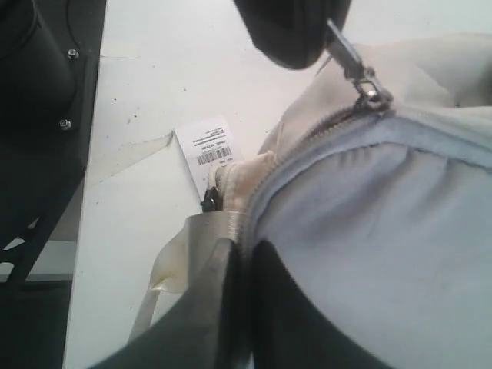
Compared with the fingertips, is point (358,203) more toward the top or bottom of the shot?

Top.

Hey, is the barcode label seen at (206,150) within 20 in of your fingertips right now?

Yes.

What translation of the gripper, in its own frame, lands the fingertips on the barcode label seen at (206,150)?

Left: 1.2 in, down: 1.1 in, forward: 8.4 in.

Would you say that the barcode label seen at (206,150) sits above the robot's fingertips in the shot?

Yes.

